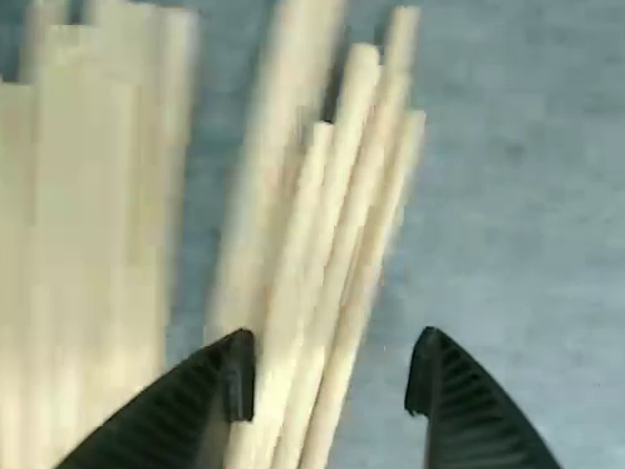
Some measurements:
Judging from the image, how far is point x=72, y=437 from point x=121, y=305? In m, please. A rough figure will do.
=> 0.03 m.
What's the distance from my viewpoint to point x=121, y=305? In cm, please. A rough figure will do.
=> 12 cm.
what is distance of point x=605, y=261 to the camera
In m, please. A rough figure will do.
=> 0.14 m.
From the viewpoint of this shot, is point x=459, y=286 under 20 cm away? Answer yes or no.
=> Yes.
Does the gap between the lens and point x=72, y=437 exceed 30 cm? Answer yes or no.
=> No.
